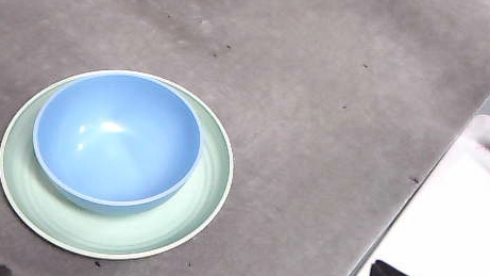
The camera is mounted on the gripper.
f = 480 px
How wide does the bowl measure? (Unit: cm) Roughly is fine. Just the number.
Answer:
14
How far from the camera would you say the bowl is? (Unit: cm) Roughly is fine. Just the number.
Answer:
45
